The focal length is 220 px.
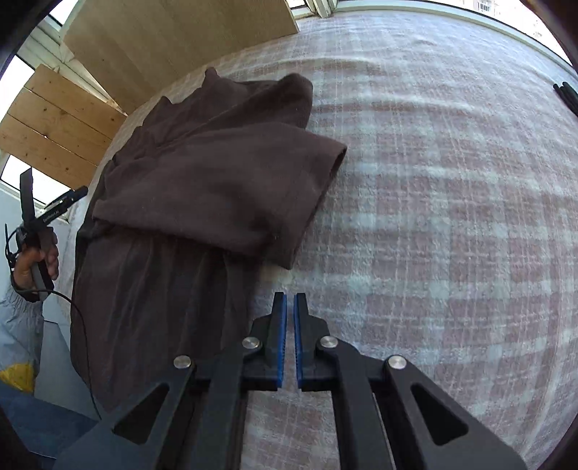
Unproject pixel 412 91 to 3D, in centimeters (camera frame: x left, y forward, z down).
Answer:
(-15.6, 20.3, -18.7)

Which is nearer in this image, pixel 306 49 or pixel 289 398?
pixel 289 398

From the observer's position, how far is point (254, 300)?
161 mm

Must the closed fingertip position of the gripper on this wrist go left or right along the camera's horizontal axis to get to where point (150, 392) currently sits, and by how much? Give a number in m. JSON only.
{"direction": "left", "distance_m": 0.046}

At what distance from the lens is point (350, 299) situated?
0.150m

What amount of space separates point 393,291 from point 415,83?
0.271 meters

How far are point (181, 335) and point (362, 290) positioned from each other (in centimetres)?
15.3

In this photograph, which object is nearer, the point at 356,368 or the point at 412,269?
the point at 356,368

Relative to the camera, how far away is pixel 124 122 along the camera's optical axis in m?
0.480

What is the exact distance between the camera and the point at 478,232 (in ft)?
0.427

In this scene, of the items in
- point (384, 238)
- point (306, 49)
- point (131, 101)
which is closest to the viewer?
point (384, 238)

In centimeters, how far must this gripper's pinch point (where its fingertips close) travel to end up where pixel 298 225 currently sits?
5.7

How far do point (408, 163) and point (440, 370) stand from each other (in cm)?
17.3

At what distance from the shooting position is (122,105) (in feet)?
1.368

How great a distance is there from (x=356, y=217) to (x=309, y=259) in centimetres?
5.0

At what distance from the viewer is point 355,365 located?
0.210 ft

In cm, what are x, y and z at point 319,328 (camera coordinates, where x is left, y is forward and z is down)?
(-1.3, 8.7, 3.8)

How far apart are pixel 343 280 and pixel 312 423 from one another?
0.366 feet

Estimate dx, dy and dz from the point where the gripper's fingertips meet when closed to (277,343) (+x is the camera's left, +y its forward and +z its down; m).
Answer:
(0.005, -0.053, 0.003)

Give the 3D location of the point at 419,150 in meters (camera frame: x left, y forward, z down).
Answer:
(-0.125, 0.173, -0.084)

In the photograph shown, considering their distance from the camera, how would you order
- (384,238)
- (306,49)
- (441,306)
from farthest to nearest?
1. (306,49)
2. (384,238)
3. (441,306)

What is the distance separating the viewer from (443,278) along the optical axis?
0.131 meters

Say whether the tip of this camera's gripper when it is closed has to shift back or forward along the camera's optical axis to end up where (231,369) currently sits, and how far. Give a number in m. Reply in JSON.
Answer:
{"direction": "back", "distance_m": 0.067}

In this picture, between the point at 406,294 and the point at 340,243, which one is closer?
the point at 406,294

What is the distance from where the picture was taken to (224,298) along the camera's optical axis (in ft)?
0.544

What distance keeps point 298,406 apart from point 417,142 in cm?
25.2

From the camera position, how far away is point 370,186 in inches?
7.02
